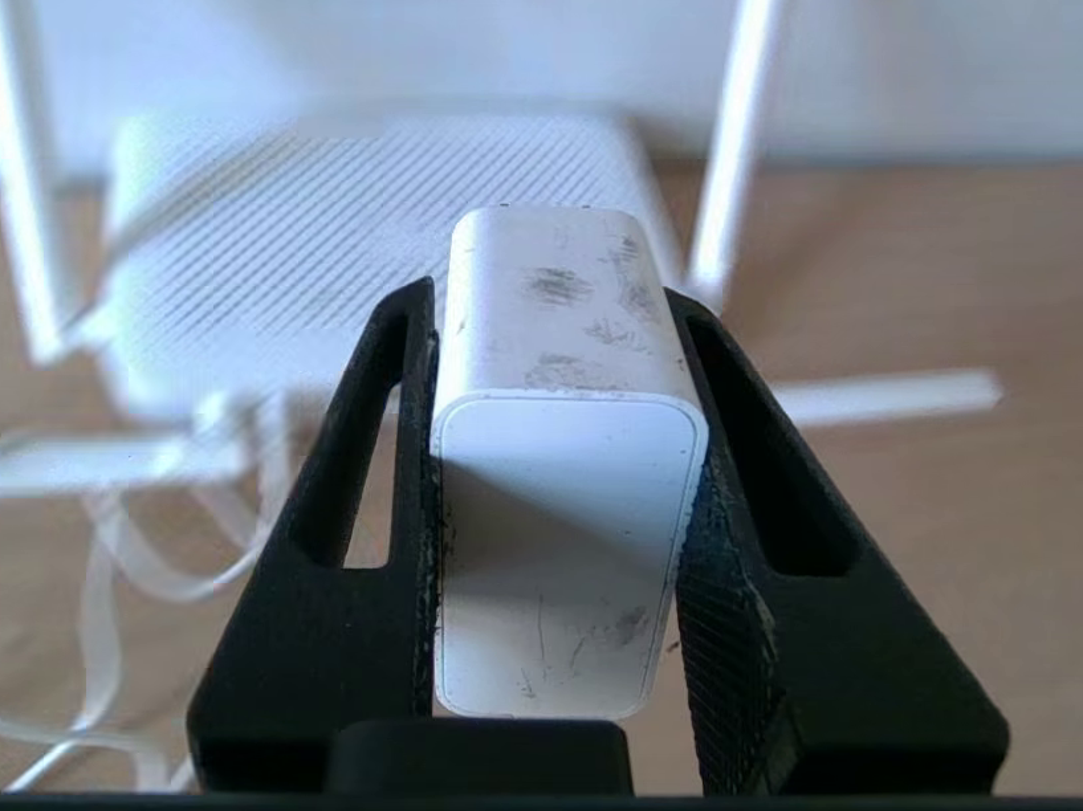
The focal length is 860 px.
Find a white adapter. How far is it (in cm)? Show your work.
Position in the image: (570, 433)
Edge pixels: (439, 459), (700, 465)
Apparent span = √((700 - 439)² + (465 - 459)²) = 261 px
True span ≈ 2.8 cm
Distance = focal length × true span / apparent span = 860 × 2.8 / 261 = 9.2 cm
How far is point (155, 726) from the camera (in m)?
0.26
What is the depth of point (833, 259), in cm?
40.9
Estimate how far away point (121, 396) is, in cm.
31.0
